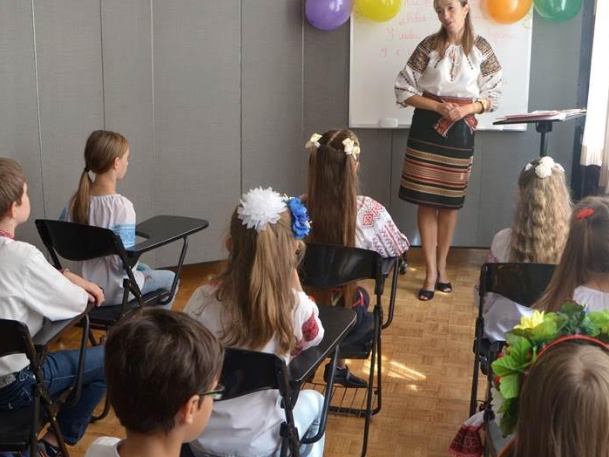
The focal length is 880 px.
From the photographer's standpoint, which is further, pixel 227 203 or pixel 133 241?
pixel 227 203

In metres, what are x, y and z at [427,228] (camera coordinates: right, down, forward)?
(0.74, 0.01, 5.55)

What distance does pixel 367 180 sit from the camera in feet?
20.0

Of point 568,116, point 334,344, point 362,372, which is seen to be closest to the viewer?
point 334,344

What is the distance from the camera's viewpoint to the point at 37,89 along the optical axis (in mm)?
4326

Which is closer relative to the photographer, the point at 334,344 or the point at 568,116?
the point at 334,344

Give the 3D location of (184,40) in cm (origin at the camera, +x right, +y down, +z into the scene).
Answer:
(-73, -114, 538)

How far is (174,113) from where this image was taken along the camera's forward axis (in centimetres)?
543

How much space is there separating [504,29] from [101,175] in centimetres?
307

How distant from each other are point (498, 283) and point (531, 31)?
3.11m

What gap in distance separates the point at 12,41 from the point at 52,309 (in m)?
1.91

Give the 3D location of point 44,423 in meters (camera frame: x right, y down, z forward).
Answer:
(-0.78, 0.58, 2.56)

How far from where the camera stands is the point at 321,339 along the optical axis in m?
2.57

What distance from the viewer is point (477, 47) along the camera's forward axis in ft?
17.4

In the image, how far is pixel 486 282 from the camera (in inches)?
122

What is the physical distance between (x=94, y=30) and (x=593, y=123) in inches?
116

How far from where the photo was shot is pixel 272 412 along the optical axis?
2.33 m

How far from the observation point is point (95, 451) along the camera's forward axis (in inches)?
61.3

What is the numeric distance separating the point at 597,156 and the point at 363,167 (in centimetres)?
151

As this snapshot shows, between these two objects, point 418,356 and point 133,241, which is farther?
point 418,356

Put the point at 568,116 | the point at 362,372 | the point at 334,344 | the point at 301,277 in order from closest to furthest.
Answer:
the point at 334,344, the point at 301,277, the point at 362,372, the point at 568,116

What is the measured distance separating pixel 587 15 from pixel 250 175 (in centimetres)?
230

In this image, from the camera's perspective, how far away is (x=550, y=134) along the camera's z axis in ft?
19.3
